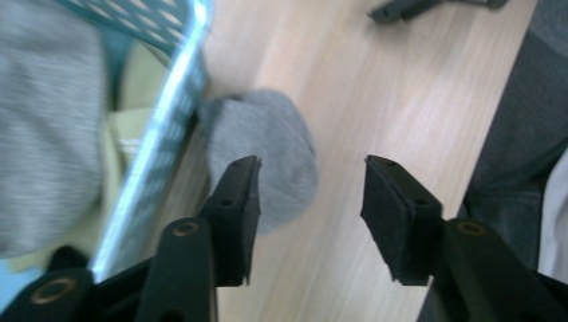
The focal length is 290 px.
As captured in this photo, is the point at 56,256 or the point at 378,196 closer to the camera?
the point at 378,196

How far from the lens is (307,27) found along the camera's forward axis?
0.630ft

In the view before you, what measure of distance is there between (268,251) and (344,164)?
7.7 cm

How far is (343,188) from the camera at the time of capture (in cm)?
19.8

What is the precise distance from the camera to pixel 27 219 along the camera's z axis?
0.442 ft

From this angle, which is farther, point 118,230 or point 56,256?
point 56,256

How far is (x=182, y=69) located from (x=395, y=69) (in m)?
0.156

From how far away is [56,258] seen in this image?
159 millimetres

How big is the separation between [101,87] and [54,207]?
62 millimetres

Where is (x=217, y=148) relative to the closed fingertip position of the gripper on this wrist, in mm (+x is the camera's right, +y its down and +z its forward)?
(-43, -14, 34)

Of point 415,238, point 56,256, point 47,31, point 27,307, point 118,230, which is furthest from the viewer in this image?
point 56,256

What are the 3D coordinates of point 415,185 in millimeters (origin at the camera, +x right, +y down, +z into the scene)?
(37, 7, 82)

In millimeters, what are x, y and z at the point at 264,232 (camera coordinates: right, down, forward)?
(-12, 44, 180)

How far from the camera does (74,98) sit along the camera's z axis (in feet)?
0.481

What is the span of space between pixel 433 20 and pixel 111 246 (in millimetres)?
236

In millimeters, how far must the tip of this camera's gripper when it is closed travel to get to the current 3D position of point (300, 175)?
54

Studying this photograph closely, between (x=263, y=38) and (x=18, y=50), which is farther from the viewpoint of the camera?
(x=263, y=38)

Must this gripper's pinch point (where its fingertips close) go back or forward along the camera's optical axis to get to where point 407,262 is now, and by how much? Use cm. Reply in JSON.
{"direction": "back", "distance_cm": 3.8}

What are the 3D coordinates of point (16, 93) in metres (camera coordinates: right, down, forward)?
(-0.131, -0.033, 0.141)

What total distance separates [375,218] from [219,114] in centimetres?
9.3

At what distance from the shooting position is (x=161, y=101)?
0.099 metres

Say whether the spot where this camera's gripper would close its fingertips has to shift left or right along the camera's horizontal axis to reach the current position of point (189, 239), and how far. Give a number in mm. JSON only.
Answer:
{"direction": "left", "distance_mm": 31}

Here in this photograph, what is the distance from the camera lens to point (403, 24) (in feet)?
0.665

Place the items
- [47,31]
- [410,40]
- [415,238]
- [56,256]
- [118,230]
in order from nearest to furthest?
1. [415,238]
2. [118,230]
3. [47,31]
4. [56,256]
5. [410,40]

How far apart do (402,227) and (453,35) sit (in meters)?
0.196

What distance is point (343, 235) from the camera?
199mm

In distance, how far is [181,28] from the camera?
0.134m
